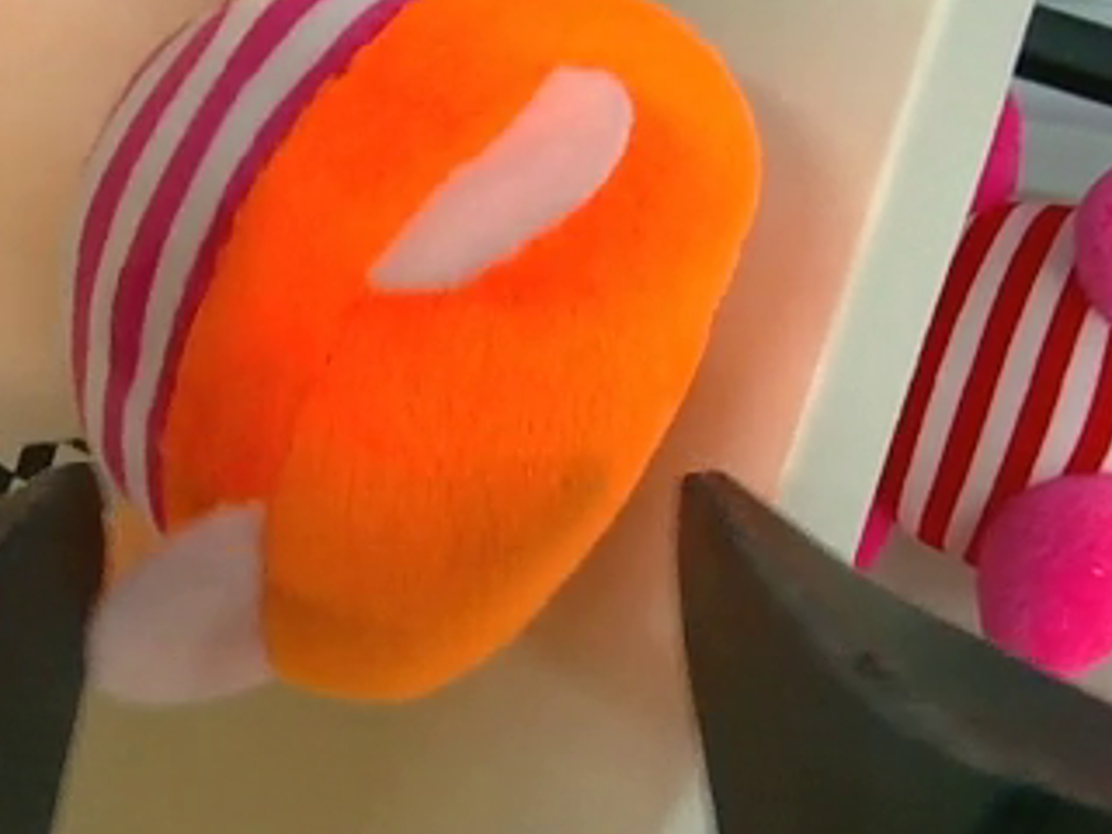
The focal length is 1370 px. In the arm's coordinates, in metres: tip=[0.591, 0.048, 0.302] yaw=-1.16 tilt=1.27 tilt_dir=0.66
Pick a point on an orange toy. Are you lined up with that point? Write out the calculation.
Orange toy: pixel (137, 147)
Spot straight below the gripper: (395, 495)
Gap right in the image ≈ -0.019 m
Gap up in the image ≈ 0.038 m
Image right, in the arm's axes = (cos(yaw), sin(yaw)) = (cos(-1.16), sin(-1.16)) = (0.399, -0.917)
Image up, in the arm's axes = (-sin(yaw), cos(yaw)) = (0.917, 0.399)
Move = gap right × image right + gap up × image up = -0.019 × (0.399, -0.917) + 0.038 × (0.917, 0.399) = (0.027, 0.033) m
Goal = tip + move = (0.591, 0.048) + (0.027, 0.033) = (0.618, 0.081) m
Distance to move = √(0.027² + 0.033²) = 0.043 m
Lined up (within 0.02 m)? 0.043 ≥ 0.02, so no
